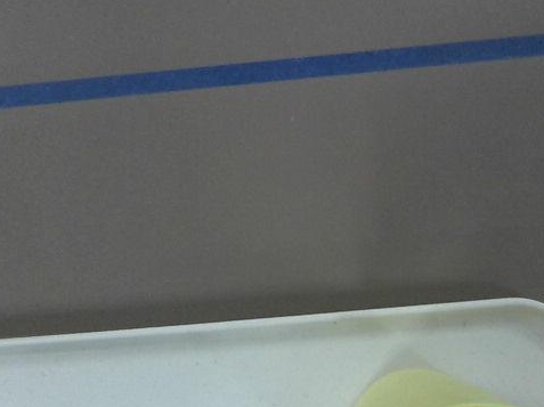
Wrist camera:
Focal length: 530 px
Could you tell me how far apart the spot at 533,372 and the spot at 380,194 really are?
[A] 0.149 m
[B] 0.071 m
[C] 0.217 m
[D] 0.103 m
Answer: [D] 0.103 m
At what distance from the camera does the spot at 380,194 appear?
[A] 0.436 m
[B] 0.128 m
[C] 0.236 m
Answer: [C] 0.236 m
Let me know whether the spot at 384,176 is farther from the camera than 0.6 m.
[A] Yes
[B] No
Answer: [B] No
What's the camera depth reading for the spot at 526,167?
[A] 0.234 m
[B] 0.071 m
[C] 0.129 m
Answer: [A] 0.234 m
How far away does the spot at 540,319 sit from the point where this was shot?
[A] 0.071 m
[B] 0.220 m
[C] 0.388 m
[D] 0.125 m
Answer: [B] 0.220 m
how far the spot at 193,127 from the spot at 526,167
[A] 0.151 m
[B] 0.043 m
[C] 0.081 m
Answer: [A] 0.151 m
